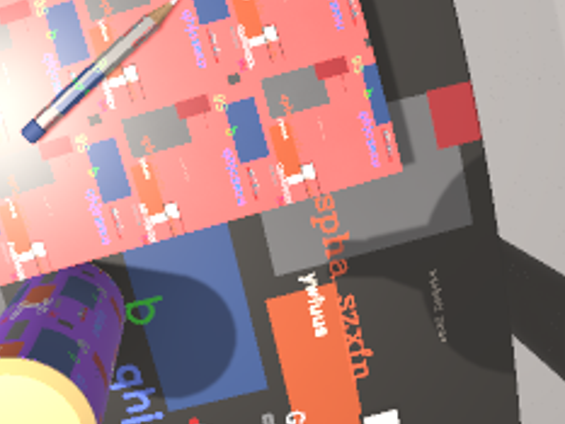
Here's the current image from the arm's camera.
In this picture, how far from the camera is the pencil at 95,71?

I'd estimate 30.5 centimetres.

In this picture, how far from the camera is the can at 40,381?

I'd estimate 22.5 centimetres.

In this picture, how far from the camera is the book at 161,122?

I'd estimate 32.1 centimetres.

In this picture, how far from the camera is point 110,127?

I'd estimate 31.8 centimetres.

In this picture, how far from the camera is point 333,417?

I'd estimate 38.7 centimetres.

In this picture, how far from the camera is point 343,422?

I'd estimate 38.8 centimetres.

